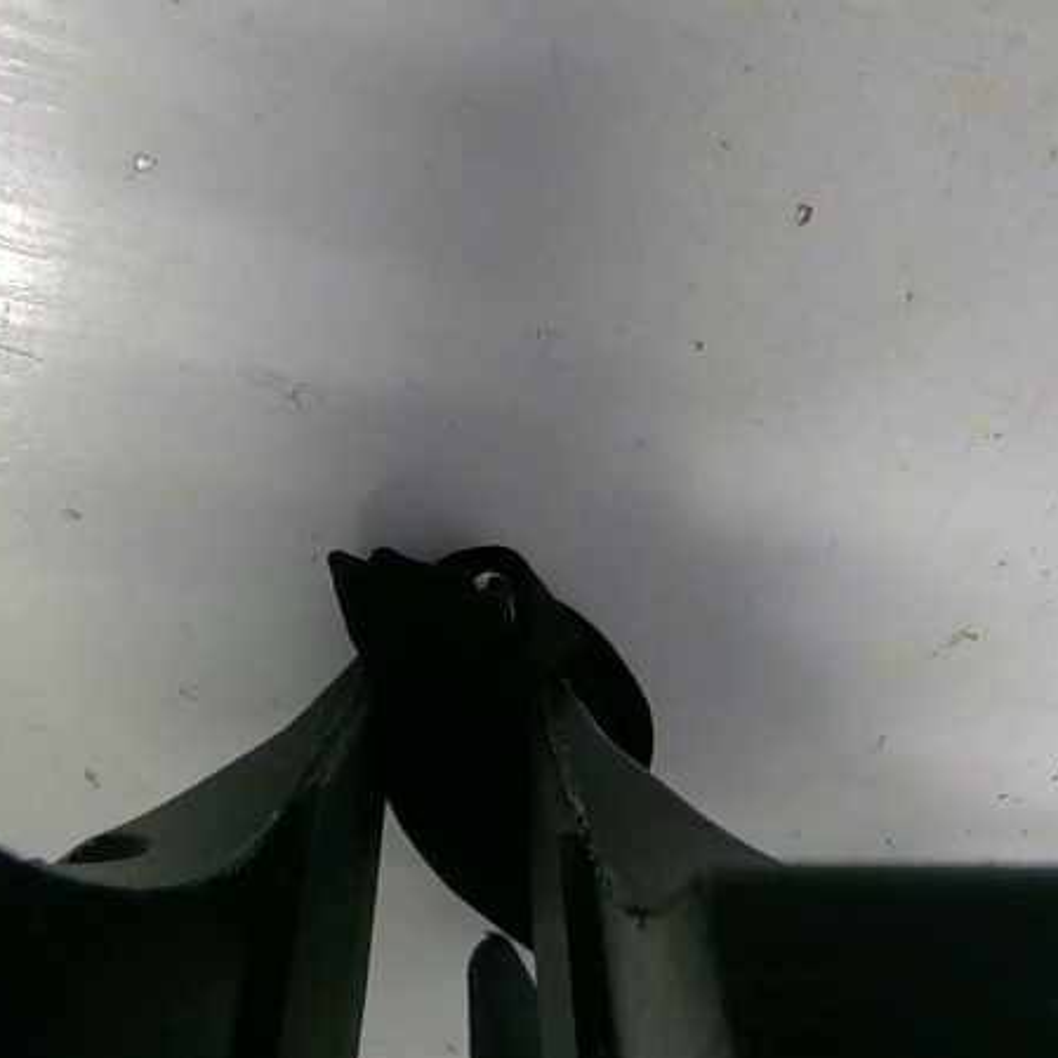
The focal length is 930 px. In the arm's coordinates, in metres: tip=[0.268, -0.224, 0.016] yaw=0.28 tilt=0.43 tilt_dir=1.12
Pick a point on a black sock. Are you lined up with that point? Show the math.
Black sock: at (446, 609)
Spot straight below the gripper: (459, 681)
Gap right in the picture ≈ -0.001 m
Gap up in the picture ≈ 0.013 m
Picture right, in the arm's axes = (cos(yaw), sin(yaw)) = (cos(0.28), sin(0.28)) = (0.961, 0.276)
Picture up, in the arm's axes = (-sin(yaw), cos(yaw)) = (-0.276, 0.961)
Move = gap right * picture right + gap up * picture up = -0.001 * (0.961, 0.276) + 0.013 * (-0.276, 0.961) = (-0.005, 0.012) m
Target = tip + move = (0.268, -0.224) + (-0.005, 0.012) = (0.263, -0.212) m
Length of the move = sqrt((-0.005)^2 + 0.012^2) = 0.013 m
Lined up (within 0.02 m)? 0.013 < 0.02, so yes
